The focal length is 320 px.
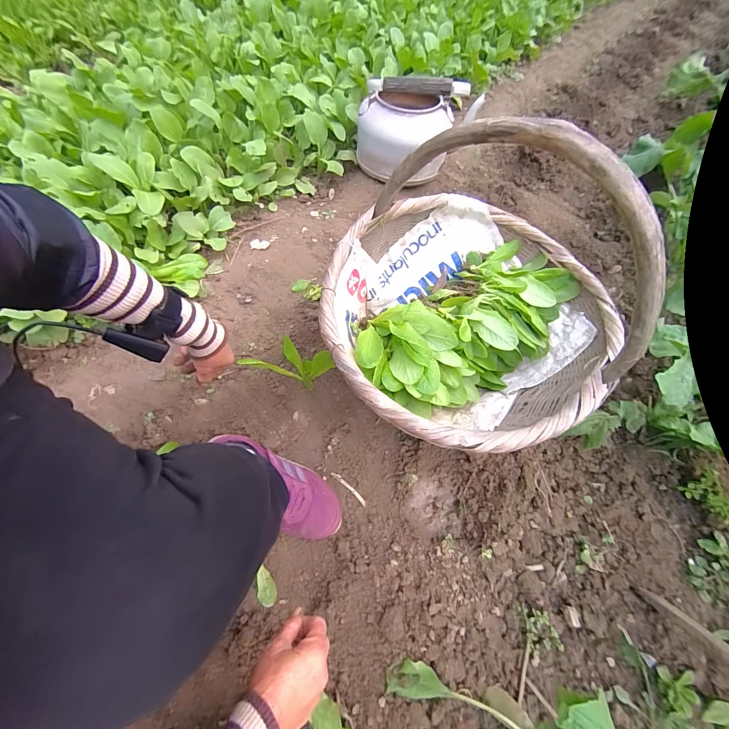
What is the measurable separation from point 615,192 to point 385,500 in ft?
1.635

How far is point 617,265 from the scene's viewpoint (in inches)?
31.59

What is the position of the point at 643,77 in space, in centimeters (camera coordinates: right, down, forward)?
(113.9, -117.0, 128.5)

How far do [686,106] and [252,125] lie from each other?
1.628 m

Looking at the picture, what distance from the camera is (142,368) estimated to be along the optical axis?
23.18 inches

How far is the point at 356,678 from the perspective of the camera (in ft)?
1.420

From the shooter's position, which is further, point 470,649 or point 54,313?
point 54,313

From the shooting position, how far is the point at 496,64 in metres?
1.214

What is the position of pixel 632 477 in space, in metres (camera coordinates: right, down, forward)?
(0.487, 0.206, 0.574)

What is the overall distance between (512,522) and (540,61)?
178.1 centimetres

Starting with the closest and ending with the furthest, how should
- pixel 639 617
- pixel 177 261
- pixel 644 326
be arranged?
pixel 644 326
pixel 639 617
pixel 177 261

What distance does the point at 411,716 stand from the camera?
413 millimetres

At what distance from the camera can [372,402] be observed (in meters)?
0.372

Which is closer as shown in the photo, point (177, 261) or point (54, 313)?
point (54, 313)

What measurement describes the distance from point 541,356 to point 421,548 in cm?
39.0

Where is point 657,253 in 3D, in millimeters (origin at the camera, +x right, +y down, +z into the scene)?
(271, -102, 292)

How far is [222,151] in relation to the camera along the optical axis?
808 millimetres

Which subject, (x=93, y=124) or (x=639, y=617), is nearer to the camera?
(x=639, y=617)

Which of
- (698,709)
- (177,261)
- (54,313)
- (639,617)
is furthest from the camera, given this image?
(177,261)

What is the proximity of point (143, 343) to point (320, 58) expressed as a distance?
1119 mm

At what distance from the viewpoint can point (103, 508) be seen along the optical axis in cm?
14.8

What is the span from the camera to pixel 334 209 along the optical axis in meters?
0.839

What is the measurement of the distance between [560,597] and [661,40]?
7.867ft
